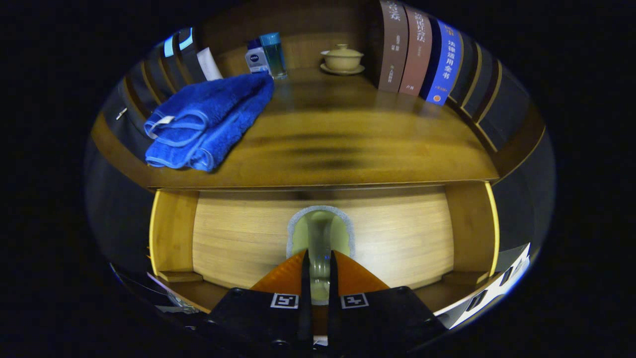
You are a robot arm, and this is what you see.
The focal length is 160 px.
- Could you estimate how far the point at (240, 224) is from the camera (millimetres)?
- about 246 millimetres
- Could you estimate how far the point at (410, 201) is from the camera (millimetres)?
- about 242 millimetres
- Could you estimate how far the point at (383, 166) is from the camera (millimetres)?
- about 146 millimetres
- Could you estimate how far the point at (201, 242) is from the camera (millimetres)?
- about 234 millimetres
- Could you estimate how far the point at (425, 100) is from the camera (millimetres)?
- about 201 millimetres
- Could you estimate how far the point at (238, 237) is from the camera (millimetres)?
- about 237 millimetres
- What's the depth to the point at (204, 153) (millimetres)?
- about 132 millimetres
